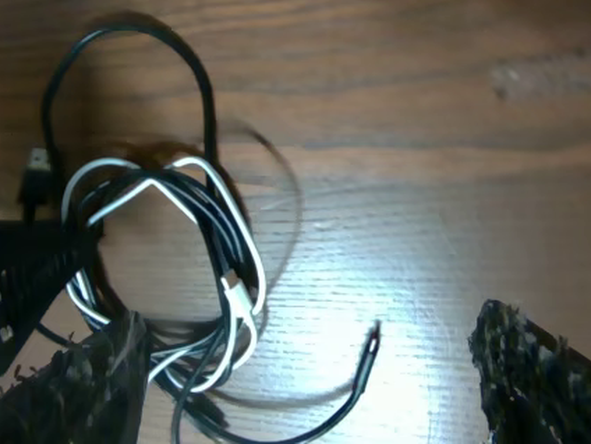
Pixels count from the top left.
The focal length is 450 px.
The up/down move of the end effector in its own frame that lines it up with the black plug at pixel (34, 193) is 3.9cm down.
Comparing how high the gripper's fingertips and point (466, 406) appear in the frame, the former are higher.
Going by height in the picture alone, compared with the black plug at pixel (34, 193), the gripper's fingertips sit lower.
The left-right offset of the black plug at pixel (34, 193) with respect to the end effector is 15.6cm left.
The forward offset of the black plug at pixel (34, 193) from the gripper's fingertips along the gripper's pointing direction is 16.4cm.
